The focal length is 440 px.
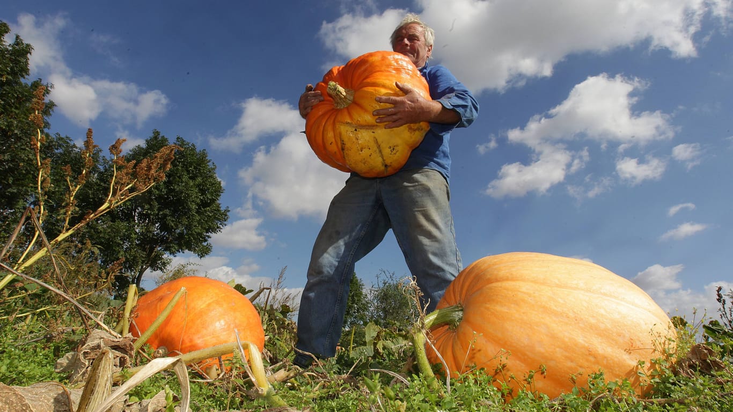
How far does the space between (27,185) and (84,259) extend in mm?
13509

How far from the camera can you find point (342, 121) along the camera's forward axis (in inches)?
123

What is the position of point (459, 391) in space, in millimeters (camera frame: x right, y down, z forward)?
(304, 608, 1430)

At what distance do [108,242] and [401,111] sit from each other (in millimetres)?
23136

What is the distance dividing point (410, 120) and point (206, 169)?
24508 mm

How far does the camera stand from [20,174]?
50.8 ft

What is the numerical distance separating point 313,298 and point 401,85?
170cm

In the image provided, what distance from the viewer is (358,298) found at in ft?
55.0

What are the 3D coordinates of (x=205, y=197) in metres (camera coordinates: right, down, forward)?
(-9.26, -0.48, 25.03)

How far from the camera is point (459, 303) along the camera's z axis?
2.34 m

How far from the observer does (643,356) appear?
1868mm

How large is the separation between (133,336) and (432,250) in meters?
2.05

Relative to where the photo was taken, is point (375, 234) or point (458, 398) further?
point (375, 234)

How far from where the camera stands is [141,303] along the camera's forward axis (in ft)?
9.64

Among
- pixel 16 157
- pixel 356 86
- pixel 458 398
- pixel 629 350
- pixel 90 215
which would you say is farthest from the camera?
pixel 16 157

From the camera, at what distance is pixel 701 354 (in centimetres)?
181

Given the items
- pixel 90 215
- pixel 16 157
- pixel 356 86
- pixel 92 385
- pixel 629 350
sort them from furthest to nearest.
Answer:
pixel 16 157 → pixel 356 86 → pixel 90 215 → pixel 629 350 → pixel 92 385

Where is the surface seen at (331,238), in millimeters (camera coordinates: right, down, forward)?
(-273, 256, 3439)

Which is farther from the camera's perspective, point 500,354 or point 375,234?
point 375,234

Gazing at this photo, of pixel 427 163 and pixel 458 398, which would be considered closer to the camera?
pixel 458 398

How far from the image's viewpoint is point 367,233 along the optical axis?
3.56 metres

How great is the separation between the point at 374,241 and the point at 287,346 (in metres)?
1.18

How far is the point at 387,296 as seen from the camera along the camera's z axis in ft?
49.1
